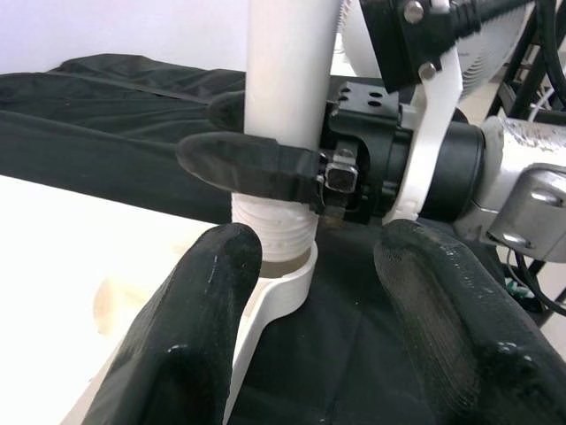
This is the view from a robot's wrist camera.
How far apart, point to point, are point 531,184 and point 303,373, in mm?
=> 154 mm
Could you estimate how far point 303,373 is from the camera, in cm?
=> 21.2 cm
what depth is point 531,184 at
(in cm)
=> 14.9 cm
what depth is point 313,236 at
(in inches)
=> 8.6 in
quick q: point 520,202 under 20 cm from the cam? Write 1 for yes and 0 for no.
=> 1
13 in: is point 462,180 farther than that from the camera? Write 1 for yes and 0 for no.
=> 0
